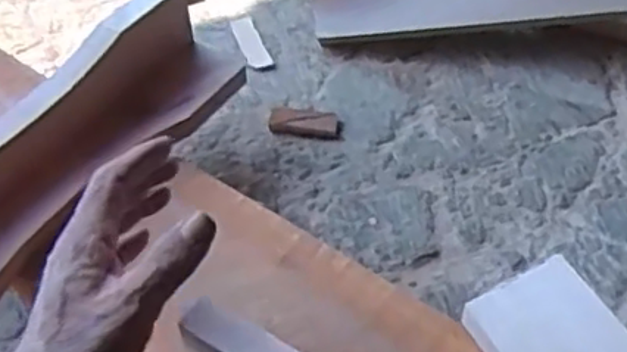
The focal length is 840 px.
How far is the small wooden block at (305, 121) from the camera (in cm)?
80.1
